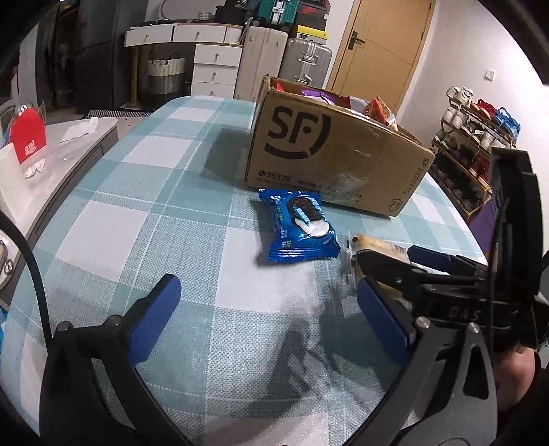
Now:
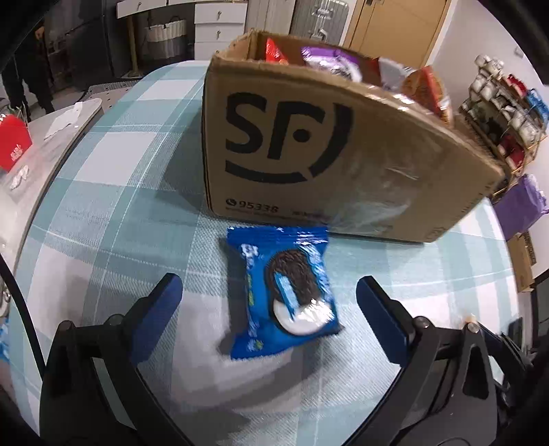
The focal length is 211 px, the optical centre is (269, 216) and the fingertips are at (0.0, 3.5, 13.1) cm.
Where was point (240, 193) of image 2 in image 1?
[269, 166]
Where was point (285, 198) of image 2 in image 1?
[295, 170]
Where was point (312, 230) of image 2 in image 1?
[311, 193]
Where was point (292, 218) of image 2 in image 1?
[298, 186]
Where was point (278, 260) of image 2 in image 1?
[294, 200]
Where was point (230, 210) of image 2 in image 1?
[260, 180]
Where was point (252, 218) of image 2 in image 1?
[273, 186]
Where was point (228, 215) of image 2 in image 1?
[257, 186]
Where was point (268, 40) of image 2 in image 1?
[277, 84]
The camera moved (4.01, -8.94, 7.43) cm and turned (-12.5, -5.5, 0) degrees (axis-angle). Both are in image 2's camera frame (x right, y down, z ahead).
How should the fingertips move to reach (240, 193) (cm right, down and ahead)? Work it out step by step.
In image 1: (269, 166)
Lens distortion: small
With the camera's turn undone = (269, 166) rotated by (12.5, 5.5, 0) degrees = (290, 113)
Shift in y = 113 − 193 = -80 px
Pixels from centre = 113 − 216 = -103 px
Depth = (focal length × move down − pixels from centre × move ahead) ÷ shift = (211 × (-8.94) − (-103) × 7.43) ÷ (-80) = (-1886.34 − (-765.29)) ÷ (-80) = -1121.05 ÷ (-80) = 14.0 cm
Right of the camera = (x − centre x) × depth ÷ focal length = (240 − 269) × 14.0 ÷ 211 = -1.9 cm
Down from the camera = (y − centre y) × depth ÷ focal length = (193 − 216) × 14.0 ÷ 211 = -1.5 cm
Offset = (right, down, depth) − fingertips = (-1.9, -1.5, 14.0) − (0.0, 3.5, 13.1) = (-1.9, -5.0, 0.9) cm
Between the fingers? no
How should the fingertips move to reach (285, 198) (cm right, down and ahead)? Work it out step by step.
In image 1: (295, 170)
Lens distortion: small
With the camera's turn undone = (295, 170) rotated by (12.5, 5.5, 0) degrees = (319, 117)
Shift in y = 117 − 198 = -81 px
Pixels from centre = 117 − 216 = -99 px
Depth = (focal length × move down − pixels from centre × move ahead) ÷ shift = (211 × (-8.94) − (-99) × 7.43) ÷ (-81) = (-1886.34 − (-735.57)) ÷ (-81) = -1150.77 ÷ (-81) = 14.2 cm
Right of the camera = (x − centre x) × depth ÷ focal length = (285 − 269) × 14.2 ÷ 211 = 1.1 cm
Down from the camera = (y − centre y) × depth ÷ focal length = (198 − 216) × 14.2 ÷ 211 = -1.2 cm
Offset = (right, down, depth) − fingertips = (1.1, -1.2, 14.2) − (0.0, 3.5, 13.1) = (1.1, -4.7, 1.1) cm
Between the fingers? no
